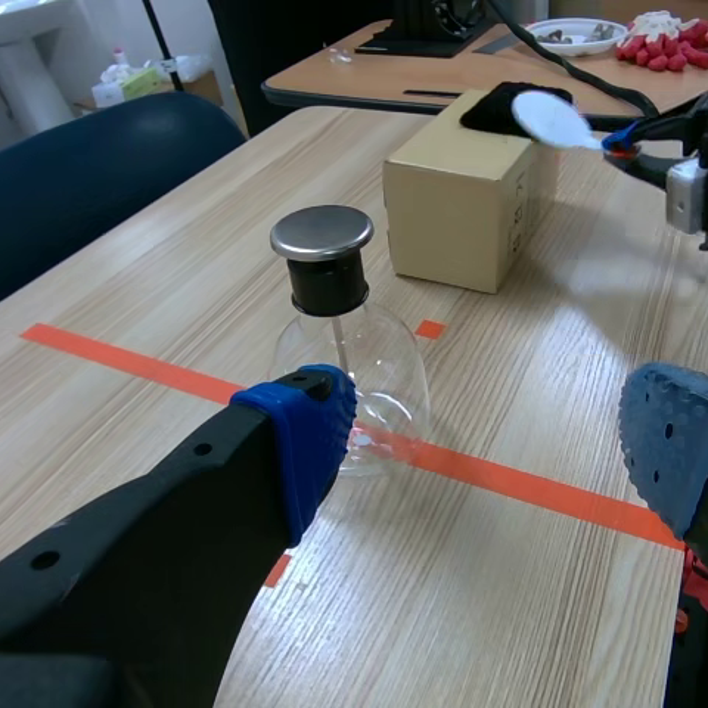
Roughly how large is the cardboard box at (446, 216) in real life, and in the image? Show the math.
Physical size ≈ 13.4 cm
Edges: (410, 274), (499, 135)
Apparent size = √((499 − 410)² + (274 − 135)²) = 165 px
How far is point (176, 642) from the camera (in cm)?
8.2
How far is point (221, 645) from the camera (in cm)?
9.4
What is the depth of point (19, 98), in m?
2.05
